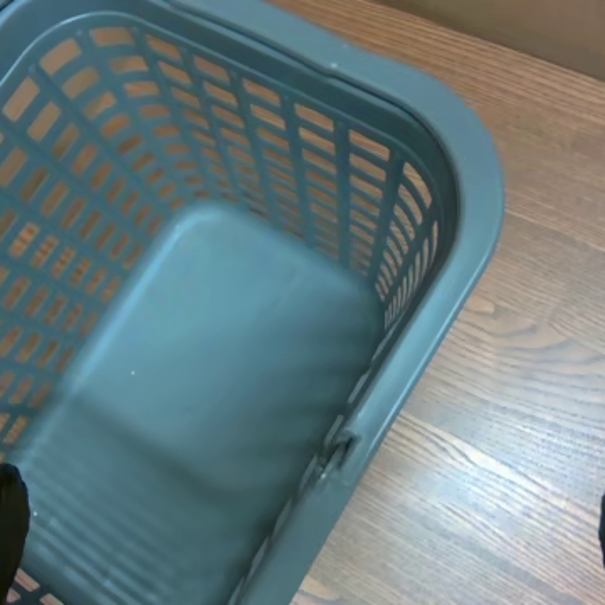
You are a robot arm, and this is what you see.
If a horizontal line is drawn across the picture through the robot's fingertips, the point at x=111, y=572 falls below it.
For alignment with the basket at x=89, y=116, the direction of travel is left.
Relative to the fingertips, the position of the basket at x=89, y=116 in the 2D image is higher.
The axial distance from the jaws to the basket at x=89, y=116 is 31.6cm.
